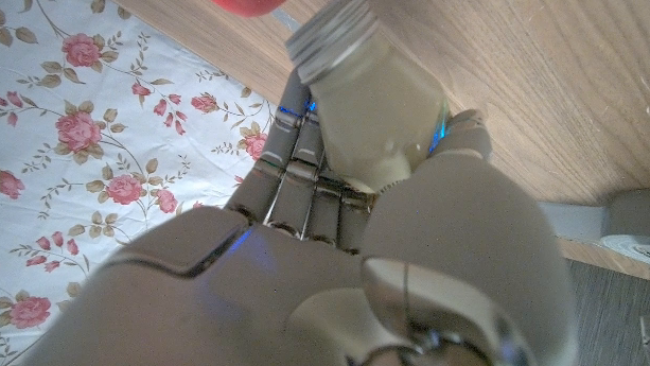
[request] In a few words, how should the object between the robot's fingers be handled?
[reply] Grip gently and keep upright.
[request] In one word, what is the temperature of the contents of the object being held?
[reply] Unknown
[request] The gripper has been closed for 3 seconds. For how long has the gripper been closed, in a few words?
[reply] For 3 seconds.
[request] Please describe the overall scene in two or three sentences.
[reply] A grey robotic hand with metallic joints is holding a translucent jar with a silver-coloured lid. Behind it is a light wood-grain surface, and to the left is a white covering patterned with pink roses and brownish leaves. Part of a red object is visible at the top edge.
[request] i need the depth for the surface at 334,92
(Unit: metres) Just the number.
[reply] 0.094
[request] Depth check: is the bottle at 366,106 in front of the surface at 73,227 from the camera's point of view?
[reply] yes
